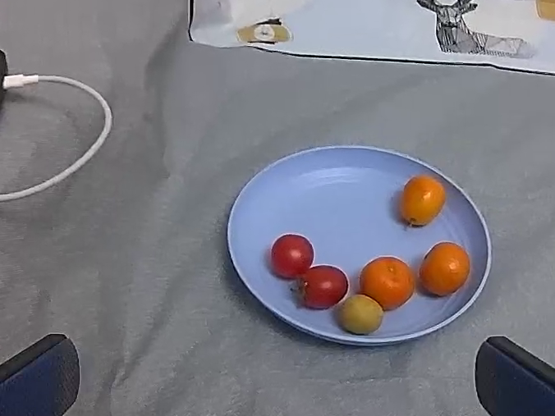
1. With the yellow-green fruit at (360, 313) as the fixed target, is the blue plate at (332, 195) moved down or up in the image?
down
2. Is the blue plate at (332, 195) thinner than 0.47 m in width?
Yes
